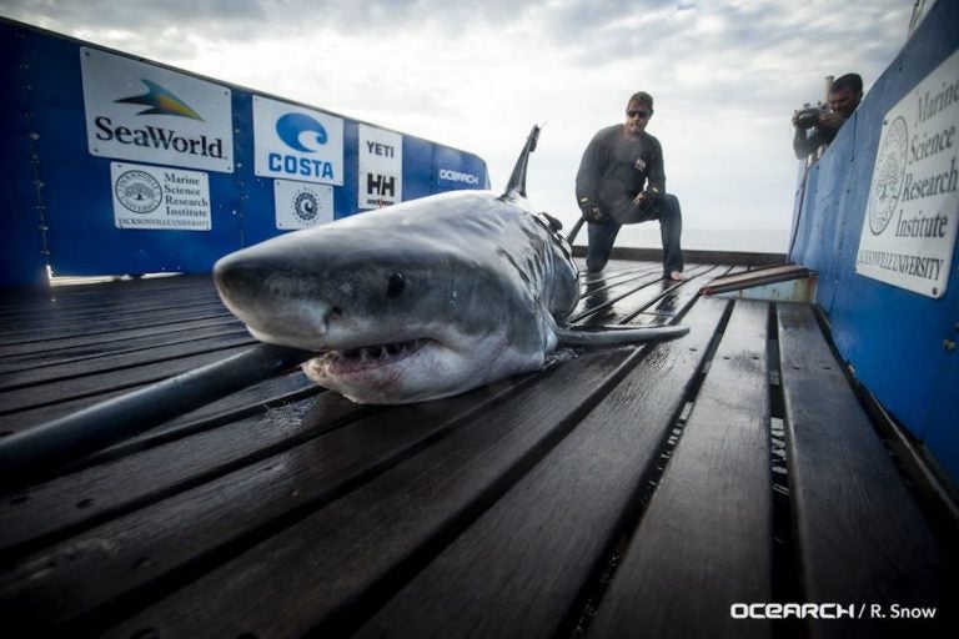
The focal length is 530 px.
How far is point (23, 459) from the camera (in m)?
1.051
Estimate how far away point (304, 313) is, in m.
1.256
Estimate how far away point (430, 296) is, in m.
1.443
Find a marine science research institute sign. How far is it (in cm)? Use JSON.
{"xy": [915, 189], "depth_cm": 166.6}
